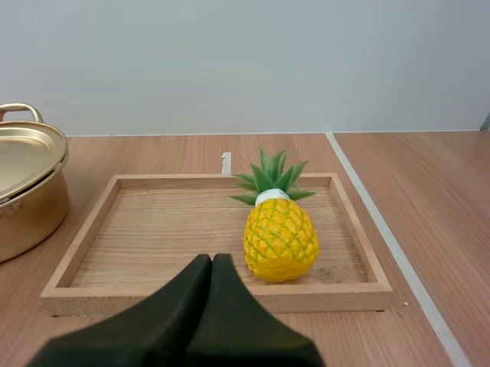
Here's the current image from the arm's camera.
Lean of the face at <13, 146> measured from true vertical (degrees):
76 deg
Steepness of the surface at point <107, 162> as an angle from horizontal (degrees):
0 deg
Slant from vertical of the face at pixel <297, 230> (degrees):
67 deg
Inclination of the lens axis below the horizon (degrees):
36 deg
